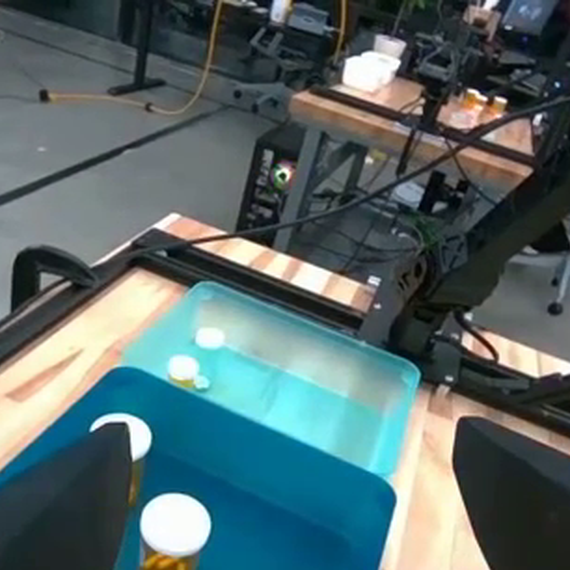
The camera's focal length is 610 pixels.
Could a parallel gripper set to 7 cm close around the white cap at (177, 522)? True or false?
True
